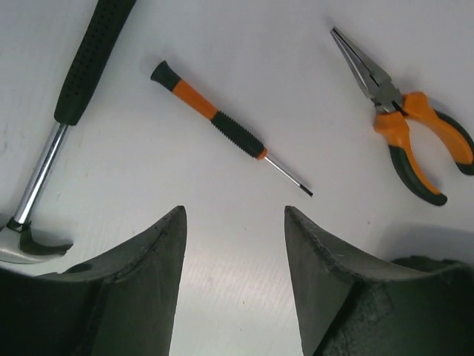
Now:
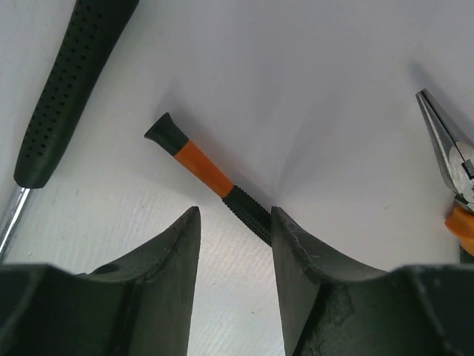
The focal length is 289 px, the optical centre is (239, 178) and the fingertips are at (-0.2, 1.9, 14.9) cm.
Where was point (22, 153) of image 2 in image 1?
[62, 94]
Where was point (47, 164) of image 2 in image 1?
[81, 102]
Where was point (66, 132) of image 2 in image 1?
[95, 76]
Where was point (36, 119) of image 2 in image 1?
[75, 66]
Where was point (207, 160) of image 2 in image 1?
[195, 92]
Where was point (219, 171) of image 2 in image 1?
[206, 100]
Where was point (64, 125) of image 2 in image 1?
[94, 71]
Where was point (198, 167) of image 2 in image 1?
[189, 99]
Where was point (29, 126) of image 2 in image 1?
[68, 73]
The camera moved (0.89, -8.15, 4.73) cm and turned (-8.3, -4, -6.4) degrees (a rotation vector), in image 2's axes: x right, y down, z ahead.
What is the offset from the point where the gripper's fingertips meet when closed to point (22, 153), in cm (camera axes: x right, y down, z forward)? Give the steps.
Match in image 1: (62, 94)
Lens distortion: small
Corrected for the turn = (62, 94) rotated by (8.3, 4, 6.4) degrees = (92, 32)
Parallax in y = 32 - 153 = -121 px
Pixels from centre = 32 - 178 = -146 px
Depth = (focal length * move down - pixels from centre * move ahead) / parallax = (289 * (-8.15) - (-146) * 4.73) / (-121) = (-2355.35 - (-690.58)) / (-121) = -1664.77 / (-121) = 13.8 cm
Right of the camera = (x - centre x) * depth / focal length = (22 - 239) * 13.8 / 289 = -10.4 cm
Down from the camera = (y - centre y) * depth / focal length = (153 - 178) * 13.8 / 289 = -1.2 cm
From the fingertips = (right, down, depth) - fingertips = (-10.4, -1.2, 13.8) - (-0.2, 1.9, 14.9) = (-10.2, -3.1, -1.1) cm
Would closing now pinch that exact spot? no
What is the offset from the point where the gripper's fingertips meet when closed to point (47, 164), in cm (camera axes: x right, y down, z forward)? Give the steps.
Match in image 1: (81, 102)
Lens distortion: small
Corrected for the turn = (81, 102) rotated by (8.3, 4, 6.4) degrees = (110, 42)
Parallax in y = 42 - 164 = -122 px
Pixels from centre = 42 - 178 = -136 px
Depth = (focal length * move down - pixels from centre * move ahead) / parallax = (289 * (-8.15) - (-136) * 4.73) / (-122) = (-2355.35 - (-643.28)) / (-122) = -1712.07 / (-122) = 14.0 cm
Right of the camera = (x - centre x) * depth / focal length = (47 - 239) * 14.0 / 289 = -9.3 cm
Down from the camera = (y - centre y) * depth / focal length = (164 - 178) * 14.0 / 289 = -0.7 cm
From the fingertips = (right, down, depth) - fingertips = (-9.3, -0.7, 14.0) - (-0.2, 1.9, 14.9) = (-9.1, -2.6, -0.9) cm
Would closing now pinch that exact spot? no
